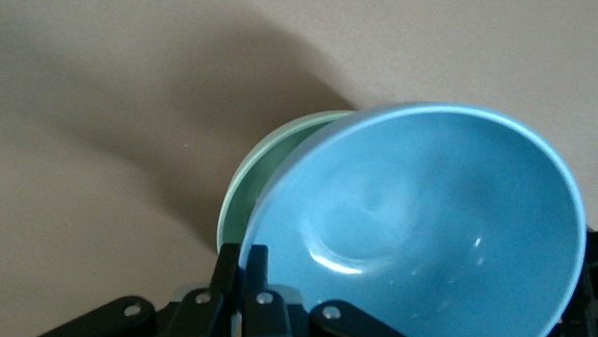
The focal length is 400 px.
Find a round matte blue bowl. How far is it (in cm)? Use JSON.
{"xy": [428, 214], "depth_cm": 19.3}
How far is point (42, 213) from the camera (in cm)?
24.1
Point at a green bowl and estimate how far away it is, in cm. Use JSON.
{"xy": [271, 151], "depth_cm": 21.4}
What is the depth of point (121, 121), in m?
0.23
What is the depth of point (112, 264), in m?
0.26
